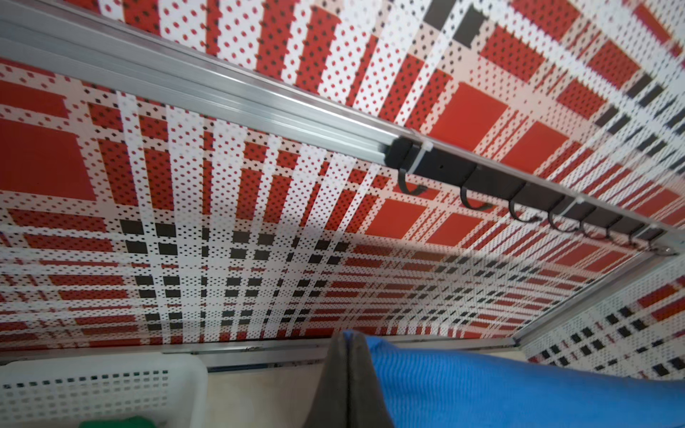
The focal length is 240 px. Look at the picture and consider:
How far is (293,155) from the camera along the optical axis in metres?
0.24

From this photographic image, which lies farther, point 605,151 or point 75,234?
point 605,151

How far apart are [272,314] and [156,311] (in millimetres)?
186

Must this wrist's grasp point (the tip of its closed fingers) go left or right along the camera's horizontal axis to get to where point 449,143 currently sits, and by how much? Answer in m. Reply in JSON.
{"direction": "right", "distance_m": 0.110}

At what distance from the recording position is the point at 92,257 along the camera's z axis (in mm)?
279

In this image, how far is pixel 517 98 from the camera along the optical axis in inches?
9.64

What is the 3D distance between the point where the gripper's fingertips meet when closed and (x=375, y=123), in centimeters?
16.9

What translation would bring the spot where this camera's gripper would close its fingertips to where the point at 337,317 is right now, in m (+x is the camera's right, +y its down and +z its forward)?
(-0.019, 0.171, 0.443)

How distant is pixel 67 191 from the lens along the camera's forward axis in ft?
0.73

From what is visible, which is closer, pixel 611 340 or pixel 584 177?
pixel 584 177

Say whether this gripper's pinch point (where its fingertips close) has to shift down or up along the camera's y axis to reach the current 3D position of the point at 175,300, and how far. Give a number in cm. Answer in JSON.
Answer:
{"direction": "down", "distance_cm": 7.6}

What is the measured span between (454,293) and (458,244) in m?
0.20

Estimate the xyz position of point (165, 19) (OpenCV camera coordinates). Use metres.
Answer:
(-0.118, -0.116, 0.156)

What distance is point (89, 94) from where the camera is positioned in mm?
177

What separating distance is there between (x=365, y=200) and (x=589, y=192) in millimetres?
371

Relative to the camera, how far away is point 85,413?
31.5cm

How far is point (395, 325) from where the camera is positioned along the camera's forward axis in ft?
2.05

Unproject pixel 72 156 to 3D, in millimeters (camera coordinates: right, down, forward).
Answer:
(-231, -44, 203)

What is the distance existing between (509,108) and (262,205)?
28.6cm

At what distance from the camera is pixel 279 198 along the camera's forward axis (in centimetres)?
28.0

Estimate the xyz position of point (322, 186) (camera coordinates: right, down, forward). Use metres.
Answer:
(-0.027, -0.028, 0.280)

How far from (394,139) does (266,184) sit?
5.62 inches

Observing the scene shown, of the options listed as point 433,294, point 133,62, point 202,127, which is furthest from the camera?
point 433,294

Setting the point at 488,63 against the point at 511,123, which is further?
the point at 511,123

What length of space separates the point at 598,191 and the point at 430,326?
0.46 meters

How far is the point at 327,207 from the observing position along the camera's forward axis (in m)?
0.31

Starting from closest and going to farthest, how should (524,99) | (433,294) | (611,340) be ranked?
(524,99) < (433,294) < (611,340)
